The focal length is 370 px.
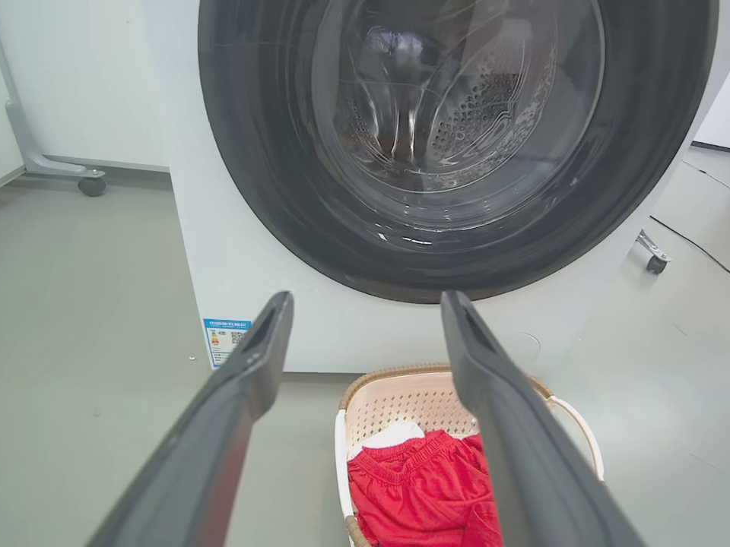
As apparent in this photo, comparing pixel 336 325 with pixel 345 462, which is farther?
pixel 336 325

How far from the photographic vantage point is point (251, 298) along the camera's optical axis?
52.8 cm

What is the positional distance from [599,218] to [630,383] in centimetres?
56.6

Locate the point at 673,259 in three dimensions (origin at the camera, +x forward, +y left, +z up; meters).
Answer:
(1.305, -1.121, 0.052)

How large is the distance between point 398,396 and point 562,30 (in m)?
0.461

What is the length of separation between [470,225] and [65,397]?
2.130 ft

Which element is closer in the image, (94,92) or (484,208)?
(484,208)

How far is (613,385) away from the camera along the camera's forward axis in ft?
2.545

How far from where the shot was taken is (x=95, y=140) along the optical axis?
110.6cm

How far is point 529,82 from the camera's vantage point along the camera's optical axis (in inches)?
16.05

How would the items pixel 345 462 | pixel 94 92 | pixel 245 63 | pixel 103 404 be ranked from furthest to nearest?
pixel 94 92
pixel 103 404
pixel 345 462
pixel 245 63

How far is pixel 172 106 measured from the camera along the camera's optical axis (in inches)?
14.99

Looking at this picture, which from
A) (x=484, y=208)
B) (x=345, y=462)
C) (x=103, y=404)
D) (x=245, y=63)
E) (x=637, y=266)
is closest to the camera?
(x=245, y=63)

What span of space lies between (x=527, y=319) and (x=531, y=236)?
0.164 metres

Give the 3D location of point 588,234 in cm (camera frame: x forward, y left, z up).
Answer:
(44.8, -27.3, 4.8)

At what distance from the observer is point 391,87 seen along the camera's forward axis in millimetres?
406

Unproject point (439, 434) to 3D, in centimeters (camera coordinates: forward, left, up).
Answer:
(51.8, -10.8, -23.2)

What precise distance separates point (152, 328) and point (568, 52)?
763 millimetres

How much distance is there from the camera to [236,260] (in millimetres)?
493

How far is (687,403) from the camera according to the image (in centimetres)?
77.1

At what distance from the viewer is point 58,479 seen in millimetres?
448

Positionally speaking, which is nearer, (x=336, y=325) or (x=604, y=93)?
(x=604, y=93)

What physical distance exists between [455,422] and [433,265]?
0.820 ft
